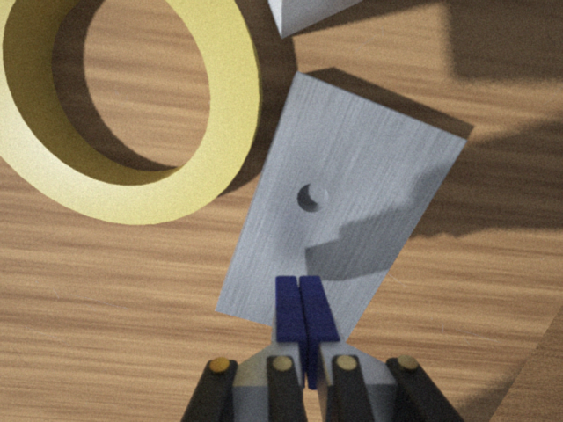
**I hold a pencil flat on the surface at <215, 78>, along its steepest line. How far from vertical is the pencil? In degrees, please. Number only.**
90

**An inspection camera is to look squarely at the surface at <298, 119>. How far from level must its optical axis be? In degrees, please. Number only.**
90

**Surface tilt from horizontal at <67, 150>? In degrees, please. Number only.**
90

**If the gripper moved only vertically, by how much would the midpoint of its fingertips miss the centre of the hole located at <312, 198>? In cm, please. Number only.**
4

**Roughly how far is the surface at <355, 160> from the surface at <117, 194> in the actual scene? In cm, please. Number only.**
10

